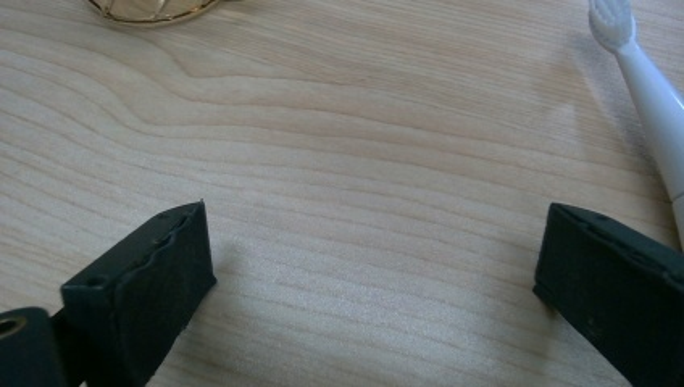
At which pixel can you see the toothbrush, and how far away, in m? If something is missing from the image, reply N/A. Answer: <644, 89>, 0.11 meters
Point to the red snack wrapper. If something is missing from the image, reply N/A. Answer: N/A
